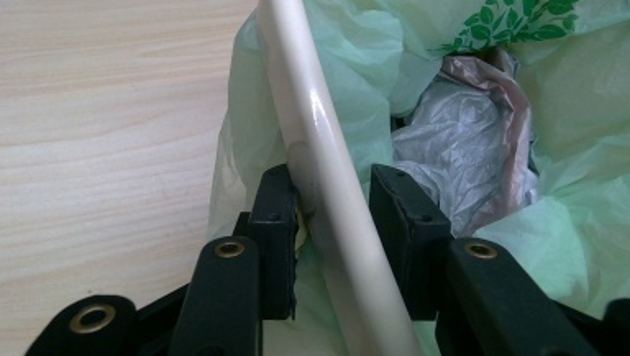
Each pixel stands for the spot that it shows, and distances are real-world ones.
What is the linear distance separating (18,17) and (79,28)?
0.037 metres

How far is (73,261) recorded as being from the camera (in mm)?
184

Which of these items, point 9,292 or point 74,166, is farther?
point 74,166

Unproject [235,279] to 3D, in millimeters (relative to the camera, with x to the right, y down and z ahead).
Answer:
(-14, 18, 62)

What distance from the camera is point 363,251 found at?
73mm

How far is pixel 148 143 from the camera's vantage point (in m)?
0.217

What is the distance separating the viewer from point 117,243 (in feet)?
0.630

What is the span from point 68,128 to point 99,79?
0.039 m

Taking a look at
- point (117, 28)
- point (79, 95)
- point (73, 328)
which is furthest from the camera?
point (117, 28)

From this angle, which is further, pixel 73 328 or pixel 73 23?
pixel 73 23

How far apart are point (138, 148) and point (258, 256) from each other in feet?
0.588

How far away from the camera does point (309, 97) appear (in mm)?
76

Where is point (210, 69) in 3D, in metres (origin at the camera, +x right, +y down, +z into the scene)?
(-0.074, -0.077, 0.249)

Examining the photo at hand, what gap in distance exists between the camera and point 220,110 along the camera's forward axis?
0.238 m

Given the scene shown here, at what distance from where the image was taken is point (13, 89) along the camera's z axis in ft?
0.686

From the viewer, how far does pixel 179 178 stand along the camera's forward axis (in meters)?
0.214

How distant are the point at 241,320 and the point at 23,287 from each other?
0.186 m
